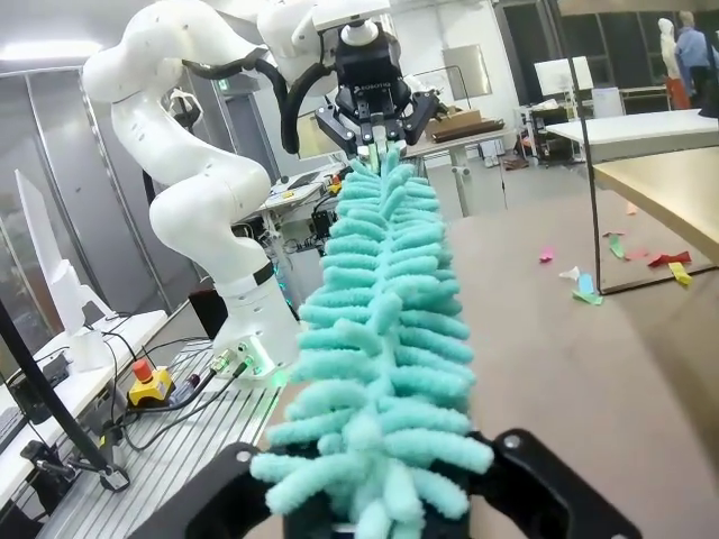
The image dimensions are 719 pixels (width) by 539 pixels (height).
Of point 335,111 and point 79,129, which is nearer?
point 335,111

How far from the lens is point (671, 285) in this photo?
0.399 metres

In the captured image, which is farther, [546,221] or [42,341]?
[42,341]

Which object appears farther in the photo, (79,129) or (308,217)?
(79,129)

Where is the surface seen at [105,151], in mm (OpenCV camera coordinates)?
(-2327, -1187, 3056)

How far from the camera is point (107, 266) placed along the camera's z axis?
307.6 cm

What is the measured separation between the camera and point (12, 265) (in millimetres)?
1960

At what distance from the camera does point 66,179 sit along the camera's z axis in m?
2.670

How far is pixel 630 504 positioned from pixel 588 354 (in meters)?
0.180

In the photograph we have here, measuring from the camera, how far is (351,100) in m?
0.413

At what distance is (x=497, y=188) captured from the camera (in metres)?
4.025

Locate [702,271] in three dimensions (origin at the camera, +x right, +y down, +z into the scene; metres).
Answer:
(0.451, -0.013, 0.395)

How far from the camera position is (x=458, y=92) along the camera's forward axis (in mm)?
5291

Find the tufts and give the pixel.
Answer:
[382,338]

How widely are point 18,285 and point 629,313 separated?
3014 millimetres

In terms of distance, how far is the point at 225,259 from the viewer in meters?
0.669

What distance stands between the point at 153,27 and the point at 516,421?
72.3 cm

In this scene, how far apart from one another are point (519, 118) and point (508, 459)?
19.906 ft
